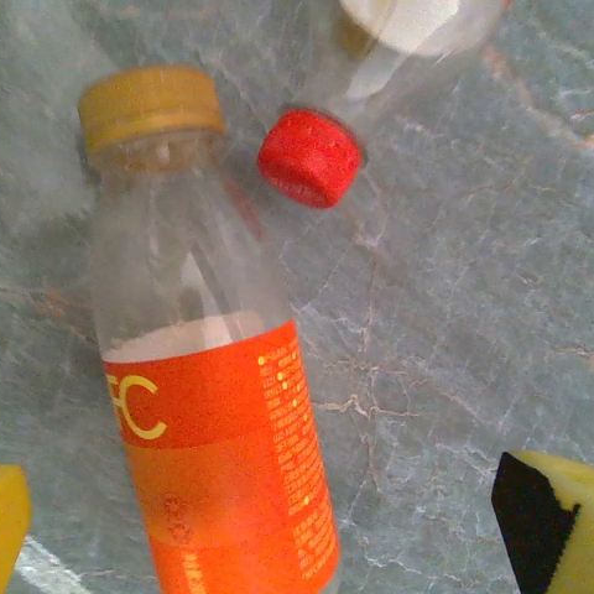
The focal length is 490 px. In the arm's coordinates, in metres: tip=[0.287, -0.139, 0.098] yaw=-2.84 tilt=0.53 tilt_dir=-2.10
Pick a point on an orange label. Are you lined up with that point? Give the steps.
Orange label: pixel (218, 432)
Going straight down, the gripper lands at: (212, 428)
Offset right in the image ≈ 0.002 m
Offset up in the image ≈ -0.001 m
Image right, in the arm's axes = (cos(yaw), sin(yaw)) = (cos(-2.84), sin(-2.84)) = (-0.955, -0.297)
Image up, in the arm's axes = (-sin(yaw), cos(yaw)) = (0.297, -0.955)
Move = offset right * image right + offset up * image up = 0.002 * (-0.955, -0.297) + (-0.001) * (0.297, -0.955) = (-0.002, 0.000) m
New position = tip + move = (0.287, -0.139) + (-0.002, 0.000) = (0.285, -0.139) m
Distance to move = sqrt((-0.002)^2 + 0.000^2) = 0.002 m
Lined up (within 0.02 m)? 0.002 < 0.02, so yes
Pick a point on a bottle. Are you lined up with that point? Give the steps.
Bottle: pixel (197, 334)
Going straight down, the gripper lands at: (212, 428)
Offset right in the image ≈ -0.001 m
Offset up in the image ≈ 0.023 m
Image right, in the arm's axes = (cos(yaw), sin(yaw)) = (cos(-2.84), sin(-2.84)) = (-0.955, -0.297)
Image up, in the arm's axes = (-sin(yaw), cos(yaw)) = (0.297, -0.955)
Move = offset right * image right + offset up * image up = -0.001 * (-0.955, -0.297) + 0.023 * (0.297, -0.955) = (0.008, -0.022) m
New position = tip + move = (0.287, -0.139) + (0.008, -0.022) = (0.295, -0.161) m
Distance to move = sqrt(0.008^2 + (-0.022)^2) = 0.023 m
Lined up (within 0.02 m)? 0.023 >= 0.02, so no
